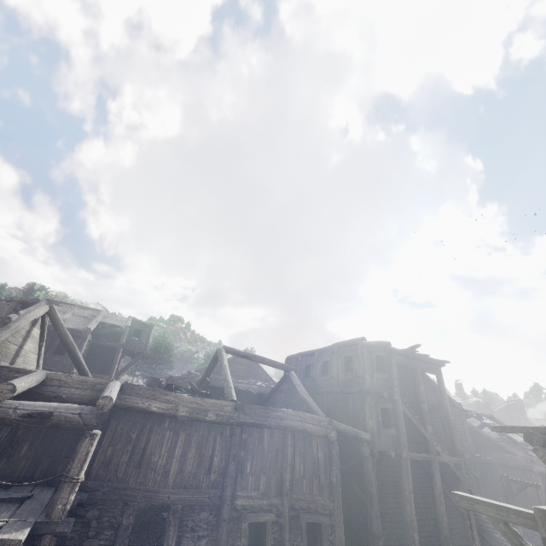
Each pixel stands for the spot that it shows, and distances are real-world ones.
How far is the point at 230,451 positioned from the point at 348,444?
22.1 feet

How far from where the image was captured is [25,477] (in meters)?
7.88

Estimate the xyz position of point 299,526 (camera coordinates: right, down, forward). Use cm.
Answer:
(103, 973, 1046)

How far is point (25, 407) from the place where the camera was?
688 centimetres

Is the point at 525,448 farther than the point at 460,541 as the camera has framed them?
Yes

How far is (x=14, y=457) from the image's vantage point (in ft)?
26.1

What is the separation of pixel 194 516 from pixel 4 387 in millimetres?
7104

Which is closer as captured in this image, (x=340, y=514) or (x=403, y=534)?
(x=340, y=514)

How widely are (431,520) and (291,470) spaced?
39.2ft

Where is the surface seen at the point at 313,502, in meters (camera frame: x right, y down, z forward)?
(1.63, 9.24, 10.97)

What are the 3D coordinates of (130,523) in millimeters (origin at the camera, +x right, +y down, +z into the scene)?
(-4390, 7739, 8438)

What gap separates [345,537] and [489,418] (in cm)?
1970

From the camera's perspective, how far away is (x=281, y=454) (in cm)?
1127

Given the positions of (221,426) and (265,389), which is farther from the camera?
(265,389)

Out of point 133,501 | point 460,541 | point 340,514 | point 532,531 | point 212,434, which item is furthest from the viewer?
point 532,531

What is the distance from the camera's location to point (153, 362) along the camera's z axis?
42844 millimetres

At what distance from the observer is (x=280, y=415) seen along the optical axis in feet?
39.0

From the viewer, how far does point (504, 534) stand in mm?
3959

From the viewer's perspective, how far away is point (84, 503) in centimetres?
820

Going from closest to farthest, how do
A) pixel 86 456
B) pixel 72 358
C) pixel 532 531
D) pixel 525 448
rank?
pixel 86 456
pixel 72 358
pixel 532 531
pixel 525 448

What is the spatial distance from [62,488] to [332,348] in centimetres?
1503

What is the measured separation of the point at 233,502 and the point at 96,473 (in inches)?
185

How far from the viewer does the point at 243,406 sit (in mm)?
11398
